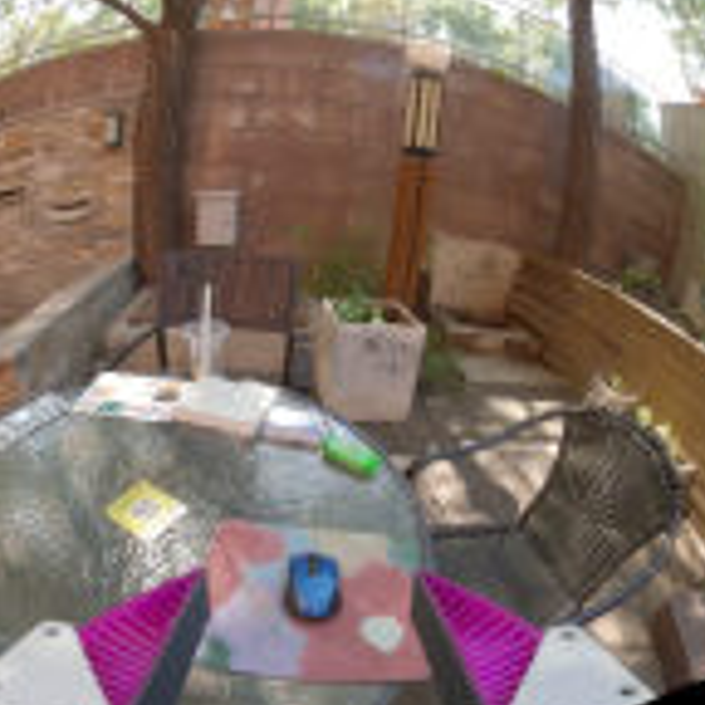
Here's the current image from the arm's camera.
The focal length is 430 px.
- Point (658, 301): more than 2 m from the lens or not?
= yep
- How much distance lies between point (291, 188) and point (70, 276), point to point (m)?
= 1.99
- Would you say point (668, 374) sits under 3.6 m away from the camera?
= yep
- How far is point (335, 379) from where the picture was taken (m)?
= 1.98
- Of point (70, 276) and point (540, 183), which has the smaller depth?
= point (70, 276)
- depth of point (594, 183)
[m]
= 2.93
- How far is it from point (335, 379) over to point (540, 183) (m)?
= 3.05
